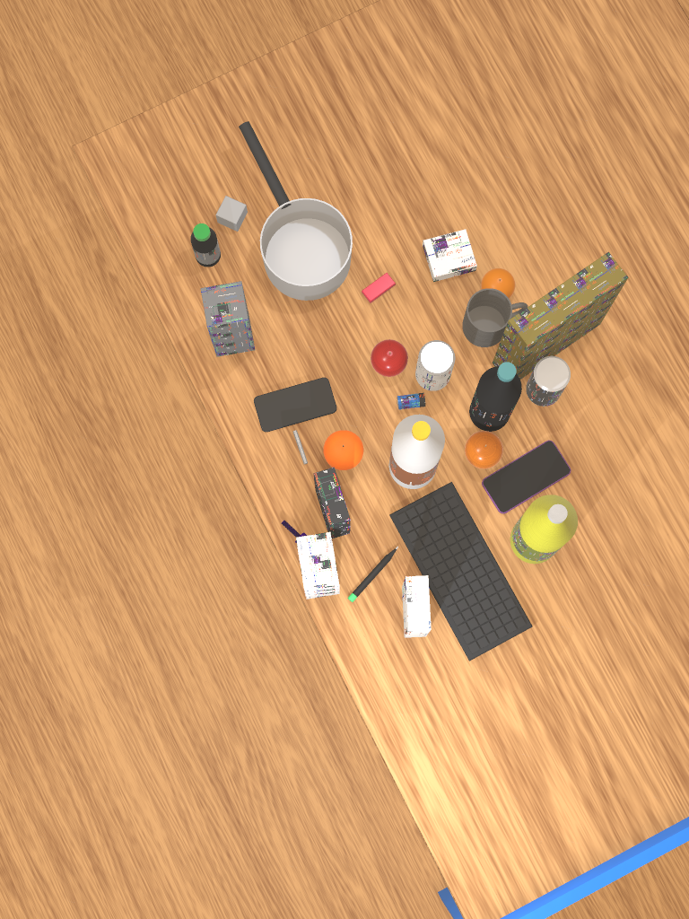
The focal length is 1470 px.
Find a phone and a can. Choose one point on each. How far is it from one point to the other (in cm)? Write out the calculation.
Phone: at (295, 404), depth ≈ 273.2 cm
Can: at (548, 380), depth ≈ 262.4 cm
Difference in the image plane ≈ 45.6 cm
Depth difference = 273.2 − 262.4 = 10.8 cm
Straight-line distance = √(difference in the image plane² + depth difference²) = √(45.6² + 10.8²) = 46.9 cm
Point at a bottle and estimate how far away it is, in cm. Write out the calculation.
Location: (416, 450)
Edge pixels: (392, 444), (440, 459)
Apparent size = √((440 − 392)² + (459 − 444)²) = 50 px
Real size ≈ 8.5 cm
Depth = focal length × real size ÷ apparent size = 1470 × 8.5 ÷ 50 = 249.9 cm
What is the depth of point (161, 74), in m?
3.738
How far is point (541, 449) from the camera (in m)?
2.716
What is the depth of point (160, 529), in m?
3.514
